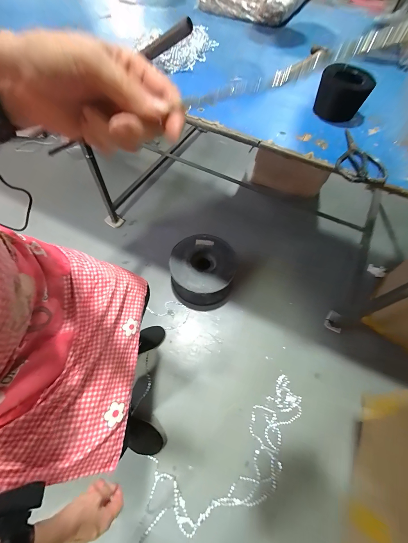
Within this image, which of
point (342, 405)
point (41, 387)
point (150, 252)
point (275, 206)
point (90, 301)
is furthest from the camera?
point (275, 206)

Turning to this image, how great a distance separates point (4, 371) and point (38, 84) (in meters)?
0.377

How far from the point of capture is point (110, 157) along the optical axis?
1487 mm

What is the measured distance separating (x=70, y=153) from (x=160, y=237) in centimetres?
89.3

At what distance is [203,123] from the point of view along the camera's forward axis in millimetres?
557

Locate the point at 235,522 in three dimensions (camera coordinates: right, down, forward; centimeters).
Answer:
(10.5, 83.7, 78.6)

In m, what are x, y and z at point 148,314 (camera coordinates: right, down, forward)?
(-0.241, 0.187, 1.024)

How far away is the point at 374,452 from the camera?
797 millimetres

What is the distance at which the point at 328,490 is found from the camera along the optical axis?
797 millimetres

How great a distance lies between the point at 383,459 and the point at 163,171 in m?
1.644

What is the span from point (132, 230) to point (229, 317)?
0.727m

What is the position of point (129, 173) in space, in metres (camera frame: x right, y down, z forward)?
(-0.472, -0.623, 1.501)

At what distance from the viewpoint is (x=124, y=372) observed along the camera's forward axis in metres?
0.504

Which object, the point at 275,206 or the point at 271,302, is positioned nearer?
the point at 271,302

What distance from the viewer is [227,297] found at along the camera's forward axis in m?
1.102

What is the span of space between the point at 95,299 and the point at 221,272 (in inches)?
24.22

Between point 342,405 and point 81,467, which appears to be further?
point 342,405

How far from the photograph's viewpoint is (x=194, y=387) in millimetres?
919

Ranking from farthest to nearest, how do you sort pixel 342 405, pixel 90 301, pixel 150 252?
pixel 150 252 > pixel 342 405 > pixel 90 301

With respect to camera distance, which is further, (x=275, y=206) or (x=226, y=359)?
(x=275, y=206)

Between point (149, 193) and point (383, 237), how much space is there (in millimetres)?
1387

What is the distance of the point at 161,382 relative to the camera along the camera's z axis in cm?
91.2

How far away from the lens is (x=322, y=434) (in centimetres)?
85.5
